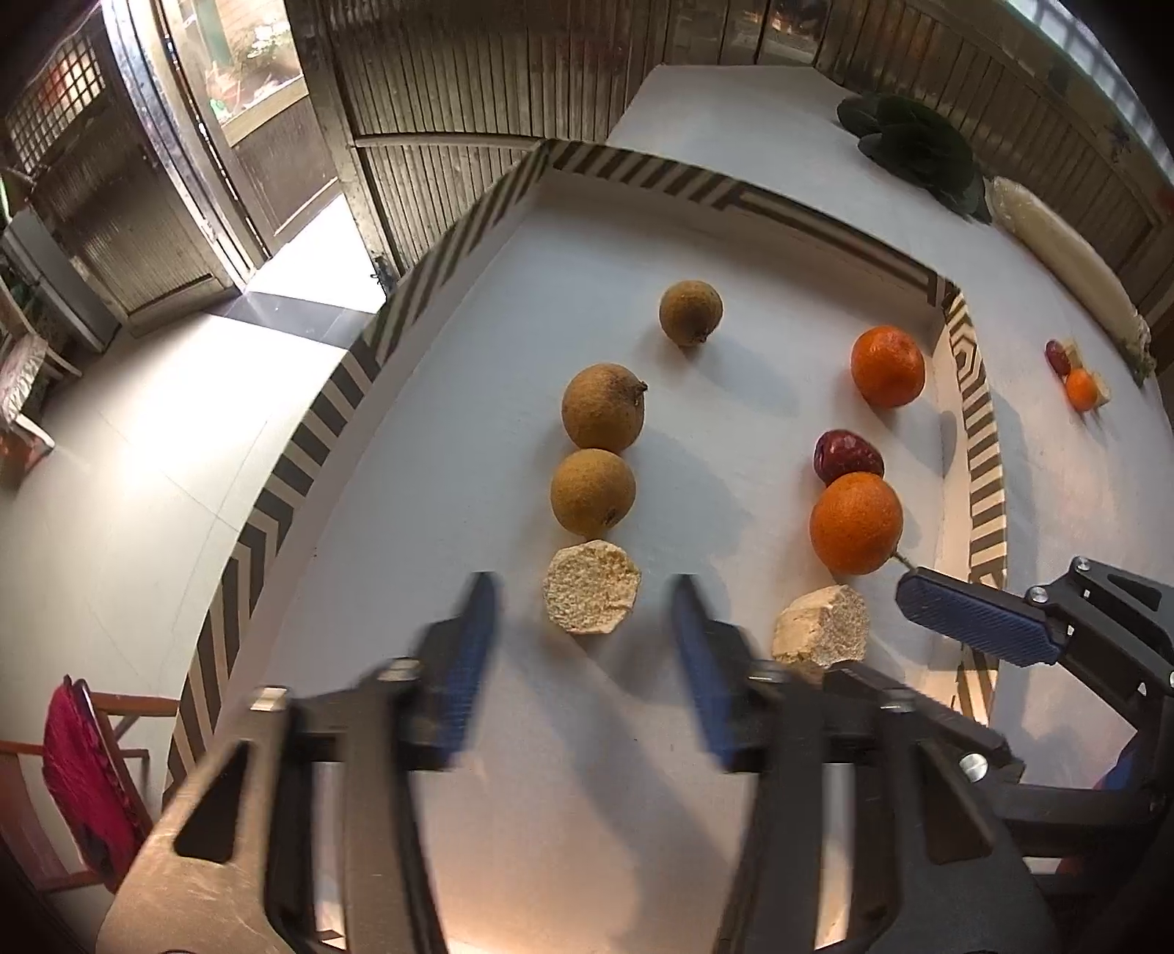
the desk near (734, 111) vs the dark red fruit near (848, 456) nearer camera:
dark red fruit
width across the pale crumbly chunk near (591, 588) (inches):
1.0
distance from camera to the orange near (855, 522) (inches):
4.5
